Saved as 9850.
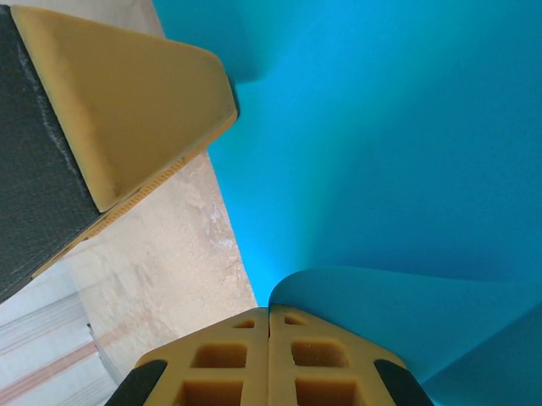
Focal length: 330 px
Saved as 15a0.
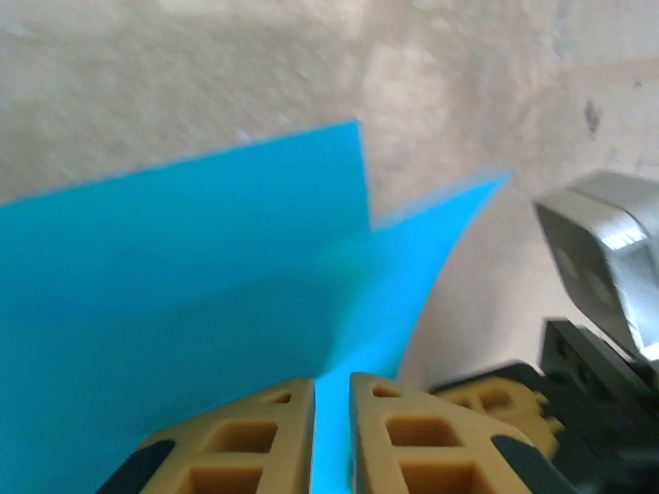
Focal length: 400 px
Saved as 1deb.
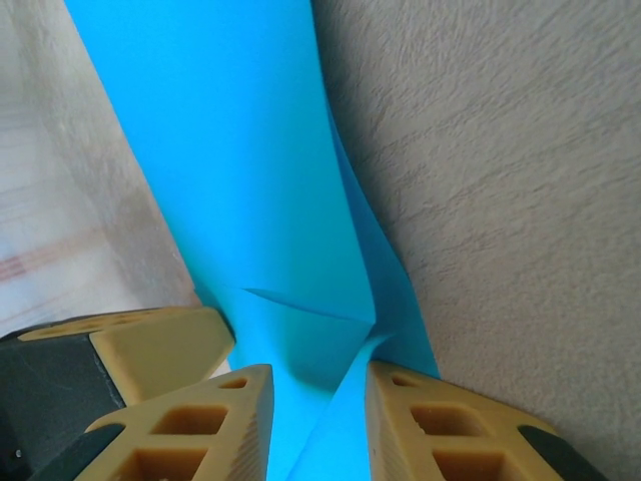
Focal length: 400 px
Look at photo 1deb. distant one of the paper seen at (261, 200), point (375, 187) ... The paper seen at (261, 200)
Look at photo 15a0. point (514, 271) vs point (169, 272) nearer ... Point (169, 272)
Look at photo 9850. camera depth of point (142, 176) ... 2.4 inches
